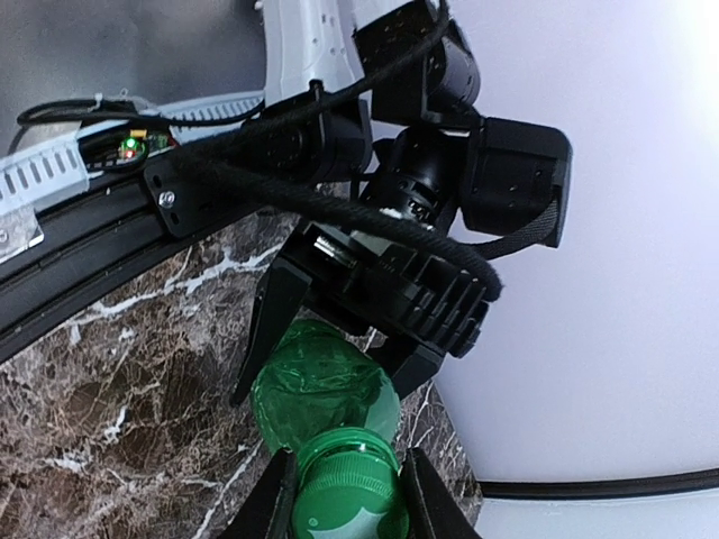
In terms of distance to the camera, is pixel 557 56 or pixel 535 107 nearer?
pixel 557 56

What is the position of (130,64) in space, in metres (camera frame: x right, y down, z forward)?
(-0.204, -0.192, 0.284)

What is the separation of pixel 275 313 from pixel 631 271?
45.1cm

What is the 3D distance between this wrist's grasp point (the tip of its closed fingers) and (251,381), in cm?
10.7

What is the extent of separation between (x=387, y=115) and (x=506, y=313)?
39.4 centimetres

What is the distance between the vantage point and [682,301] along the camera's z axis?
0.371 m

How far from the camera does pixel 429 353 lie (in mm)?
189

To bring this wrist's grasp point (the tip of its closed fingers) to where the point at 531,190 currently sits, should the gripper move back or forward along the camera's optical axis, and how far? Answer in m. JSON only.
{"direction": "forward", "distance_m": 0.089}

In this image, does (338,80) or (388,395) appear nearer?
(388,395)

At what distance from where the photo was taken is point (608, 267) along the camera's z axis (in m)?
0.414

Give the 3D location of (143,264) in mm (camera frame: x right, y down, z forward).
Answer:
(-163, -5, 276)

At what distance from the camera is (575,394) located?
51.8 cm

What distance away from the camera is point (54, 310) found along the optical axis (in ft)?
0.705

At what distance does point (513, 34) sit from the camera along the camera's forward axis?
13.76 inches

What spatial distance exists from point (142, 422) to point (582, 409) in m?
0.616

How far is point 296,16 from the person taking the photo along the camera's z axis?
0.245m

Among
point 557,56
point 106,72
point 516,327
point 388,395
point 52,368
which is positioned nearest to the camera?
point 388,395

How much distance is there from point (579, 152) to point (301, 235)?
1.200ft

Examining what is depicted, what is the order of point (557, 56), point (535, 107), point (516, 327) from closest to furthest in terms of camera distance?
1. point (557, 56)
2. point (535, 107)
3. point (516, 327)

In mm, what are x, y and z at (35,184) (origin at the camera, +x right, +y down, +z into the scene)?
(-229, -63, 211)

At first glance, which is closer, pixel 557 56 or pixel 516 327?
pixel 557 56

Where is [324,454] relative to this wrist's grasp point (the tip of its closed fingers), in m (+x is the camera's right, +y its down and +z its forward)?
(-0.007, -0.003, 0.002)

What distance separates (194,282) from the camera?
12.23 inches

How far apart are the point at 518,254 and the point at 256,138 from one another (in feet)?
1.184

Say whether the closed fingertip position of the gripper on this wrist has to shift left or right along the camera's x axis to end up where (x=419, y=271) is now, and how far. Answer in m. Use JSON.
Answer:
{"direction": "right", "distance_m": 0.029}

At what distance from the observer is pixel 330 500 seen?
8.2cm

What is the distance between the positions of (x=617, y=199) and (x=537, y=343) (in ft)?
0.790
